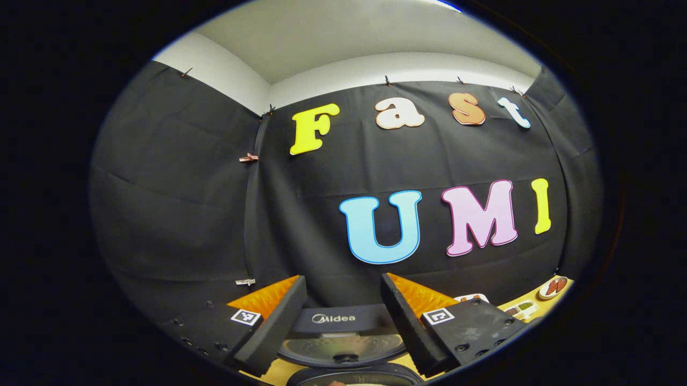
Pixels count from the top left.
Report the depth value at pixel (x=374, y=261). I'd say 596 mm.
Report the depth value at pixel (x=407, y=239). I'd say 581 mm.
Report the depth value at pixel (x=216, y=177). I'd say 647 mm.
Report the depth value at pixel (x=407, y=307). I'd say 79 mm.
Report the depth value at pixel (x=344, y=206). I'd say 703 mm.
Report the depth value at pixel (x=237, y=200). I'd say 746 mm.
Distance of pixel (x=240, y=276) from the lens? Approximately 620 mm.
